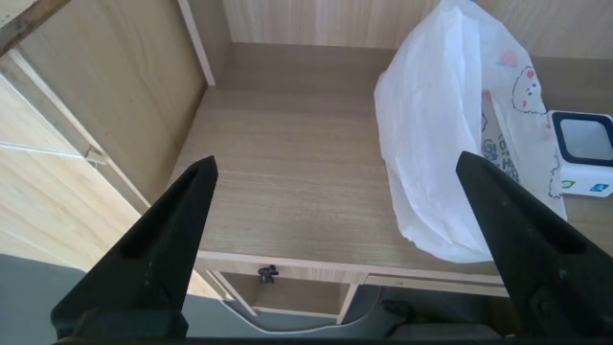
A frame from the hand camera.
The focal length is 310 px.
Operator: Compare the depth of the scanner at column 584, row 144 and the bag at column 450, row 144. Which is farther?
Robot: The scanner is further away.
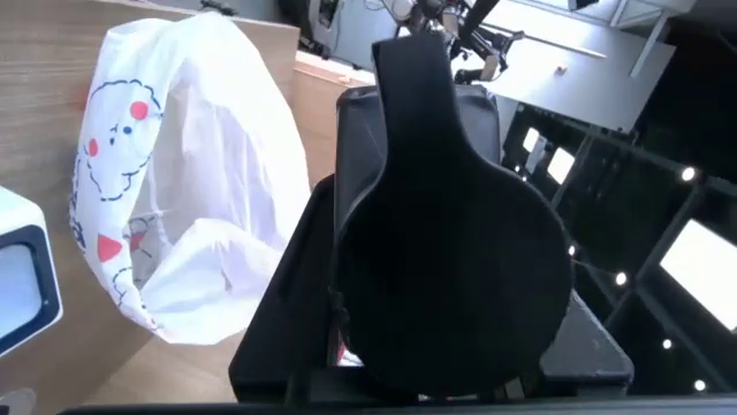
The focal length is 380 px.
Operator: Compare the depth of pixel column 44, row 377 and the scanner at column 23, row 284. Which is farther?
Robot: Pixel column 44, row 377 is further away.
